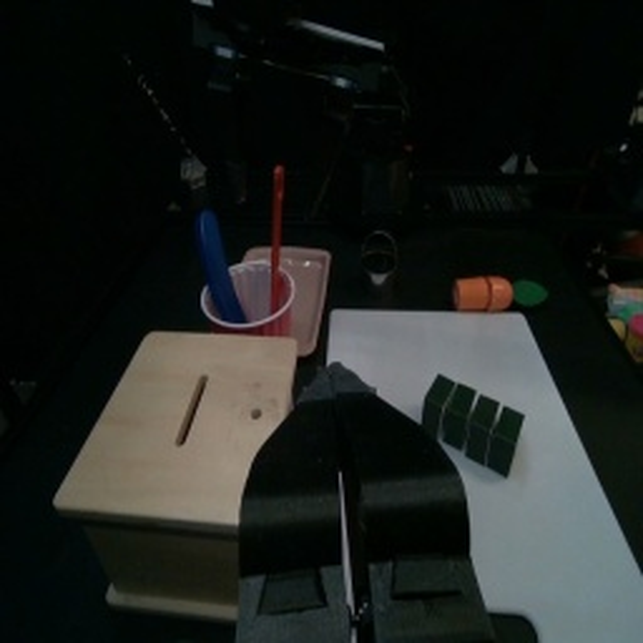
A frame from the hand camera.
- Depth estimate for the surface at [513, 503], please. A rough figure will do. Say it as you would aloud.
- three hundred seventy millimetres
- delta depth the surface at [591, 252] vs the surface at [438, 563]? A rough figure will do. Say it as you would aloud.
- seven hundred eighty-eight millimetres
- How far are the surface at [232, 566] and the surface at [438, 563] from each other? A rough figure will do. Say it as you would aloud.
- two hundred fifty-five millimetres
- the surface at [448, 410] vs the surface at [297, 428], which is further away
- the surface at [448, 410]
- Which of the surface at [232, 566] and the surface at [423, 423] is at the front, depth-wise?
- the surface at [423, 423]
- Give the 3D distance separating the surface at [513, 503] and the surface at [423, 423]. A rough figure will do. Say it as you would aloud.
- three hundred forty-one millimetres
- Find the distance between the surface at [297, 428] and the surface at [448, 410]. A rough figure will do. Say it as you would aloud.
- three hundred thirty-nine millimetres
